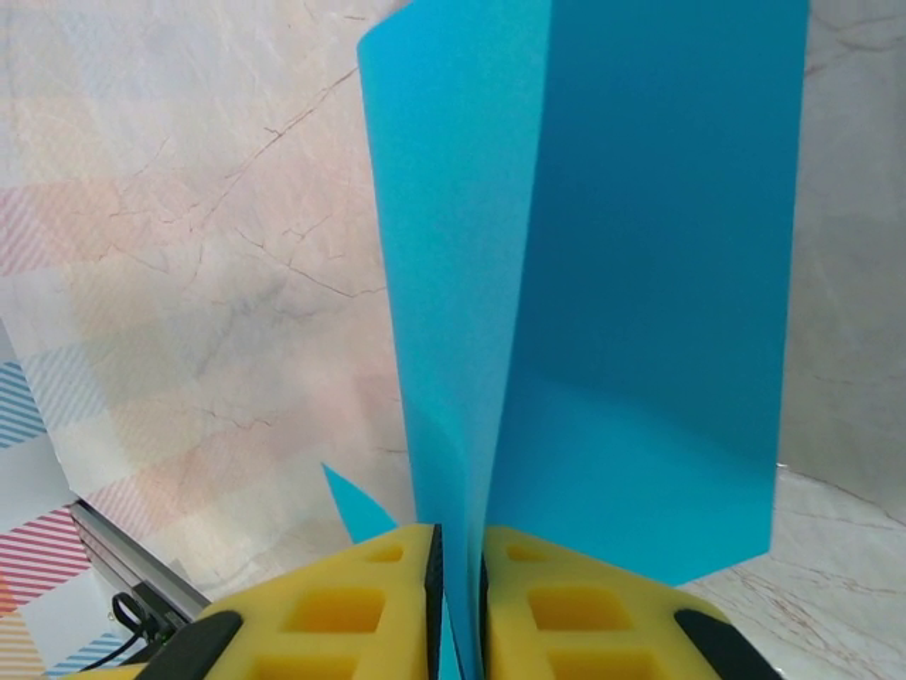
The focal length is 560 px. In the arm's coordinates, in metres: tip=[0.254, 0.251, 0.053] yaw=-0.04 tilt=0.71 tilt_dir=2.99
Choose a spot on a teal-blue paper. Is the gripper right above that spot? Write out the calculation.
Teal-blue paper: pixel (583, 162)
Spot straight below the gripper: (566, 456)
Offset right in the image ≈ -0.001 m
Offset up in the image ≈ 0.060 m
Image right, in the arm's axes = (cos(yaw), sin(yaw)) = (cos(-0.04), sin(-0.04)) = (0.999, -0.040)
Image up, in the arm's axes = (-sin(yaw), cos(yaw)) = (0.040, 0.999)
Move = offset right × image right + offset up × image up = -0.001 × (0.999, -0.040) + 0.060 × (0.040, 0.999) = (0.001, 0.060) m
New position = tip + move = (0.254, 0.251) + (0.001, 0.060) = (0.255, 0.311) m
Length of the move = √(0.001² + 0.060²) = 0.060 m
Lined up (within 0.02 m)? 0.060 ≥ 0.02, so no
